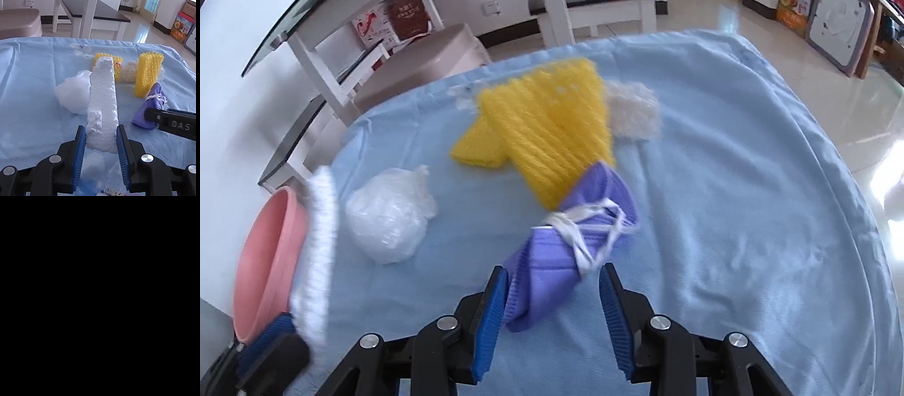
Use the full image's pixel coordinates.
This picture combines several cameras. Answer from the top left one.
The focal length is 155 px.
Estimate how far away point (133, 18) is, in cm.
276.3
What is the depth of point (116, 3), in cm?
177.2
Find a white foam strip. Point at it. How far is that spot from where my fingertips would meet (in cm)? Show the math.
Where the fingertips would meet: pixel (101, 131), depth ≈ 13.1 cm
White foam strip: pixel (103, 101), depth ≈ 14.5 cm
Forward = object depth - fingertip depth = 14.5 - 13.1 = 1.4 cm
Right of the fingertips ≈ 0.2 cm
Down from the fingertips ≈ -2.5 cm
Distance = √(forward² + right² + down²) = √(1.4² + 0.2² + (-2.5)²) = 2.9 cm
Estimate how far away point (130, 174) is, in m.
0.07
